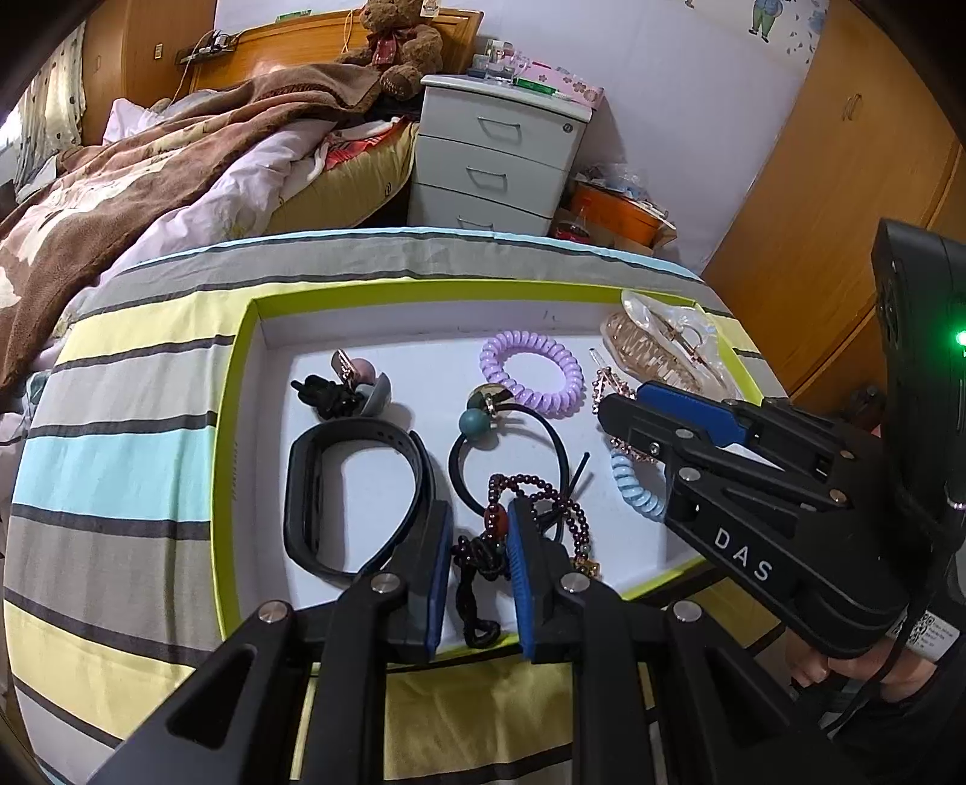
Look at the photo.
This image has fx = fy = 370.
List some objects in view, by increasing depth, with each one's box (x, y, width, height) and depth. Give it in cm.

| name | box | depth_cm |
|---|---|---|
| black fitness band | [283, 417, 153, 169] | 10.9 |
| black hair tie | [448, 399, 141, 250] | 11.4 |
| dark red beaded bracelet | [483, 473, 116, 104] | 12.7 |
| black fitness band | [448, 402, 123, 141] | 13.9 |
| purple spiral hair tie | [479, 330, 105, 85] | 18.1 |
| white green shallow box | [212, 280, 487, 362] | 18.8 |
| gray drawer cabinet | [409, 75, 183, 160] | 73.1 |
| orange storage box | [571, 184, 93, 64] | 95.6 |

